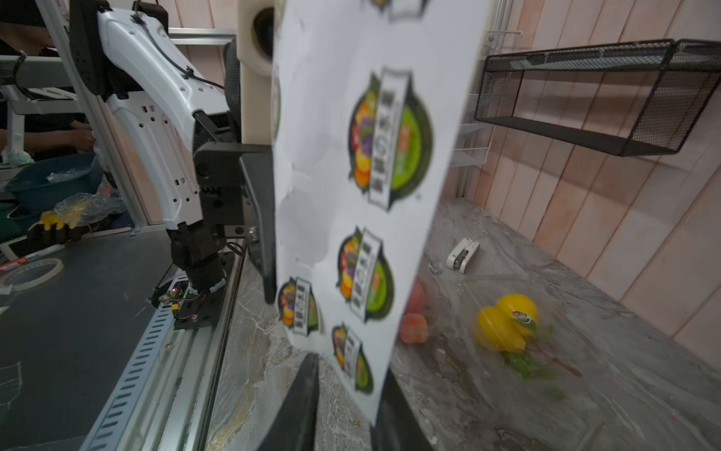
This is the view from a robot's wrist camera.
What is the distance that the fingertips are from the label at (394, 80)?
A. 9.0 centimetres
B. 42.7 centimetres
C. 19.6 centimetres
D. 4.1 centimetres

A

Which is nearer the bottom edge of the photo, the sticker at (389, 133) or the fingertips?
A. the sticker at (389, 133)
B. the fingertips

B

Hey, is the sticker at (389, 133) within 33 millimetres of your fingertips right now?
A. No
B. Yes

A

